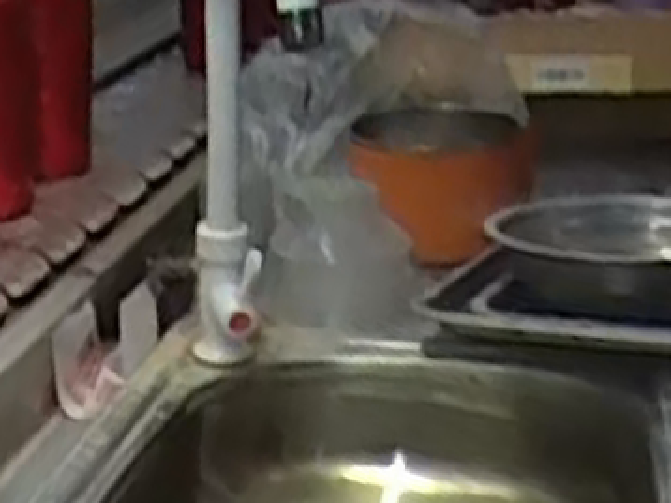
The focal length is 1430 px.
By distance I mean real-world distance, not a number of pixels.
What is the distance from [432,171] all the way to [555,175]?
0.748ft

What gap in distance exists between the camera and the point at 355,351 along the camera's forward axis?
1.002 m

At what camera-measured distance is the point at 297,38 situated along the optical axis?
0.774m

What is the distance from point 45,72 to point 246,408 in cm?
41.4

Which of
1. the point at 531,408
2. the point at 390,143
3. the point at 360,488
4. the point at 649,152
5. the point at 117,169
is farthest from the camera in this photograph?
the point at 649,152

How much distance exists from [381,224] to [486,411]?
0.150m

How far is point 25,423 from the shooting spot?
3.074 ft

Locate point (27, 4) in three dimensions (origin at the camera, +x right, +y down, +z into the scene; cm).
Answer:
(-26.0, -20.8, 120.3)

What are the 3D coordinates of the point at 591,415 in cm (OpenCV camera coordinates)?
(17.1, 11.0, 97.1)

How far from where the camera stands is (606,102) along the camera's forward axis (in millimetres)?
1541

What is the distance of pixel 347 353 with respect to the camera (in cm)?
100.3

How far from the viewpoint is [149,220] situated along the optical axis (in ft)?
3.594

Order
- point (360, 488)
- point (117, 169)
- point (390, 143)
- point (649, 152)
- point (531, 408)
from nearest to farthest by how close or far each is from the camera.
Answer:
1. point (360, 488)
2. point (531, 408)
3. point (390, 143)
4. point (117, 169)
5. point (649, 152)

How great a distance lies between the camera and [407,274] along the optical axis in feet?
3.456

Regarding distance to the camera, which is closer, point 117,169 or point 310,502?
point 310,502

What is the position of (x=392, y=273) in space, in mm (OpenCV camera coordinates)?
(41, 16, 1038)

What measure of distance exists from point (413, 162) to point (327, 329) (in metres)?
0.199

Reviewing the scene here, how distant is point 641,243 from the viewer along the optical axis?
1.157 metres

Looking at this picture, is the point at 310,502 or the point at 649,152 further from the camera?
the point at 649,152

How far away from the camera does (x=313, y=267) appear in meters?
1.009

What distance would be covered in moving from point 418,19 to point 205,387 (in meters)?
0.469

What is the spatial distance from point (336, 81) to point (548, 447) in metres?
0.381

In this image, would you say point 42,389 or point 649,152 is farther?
point 649,152
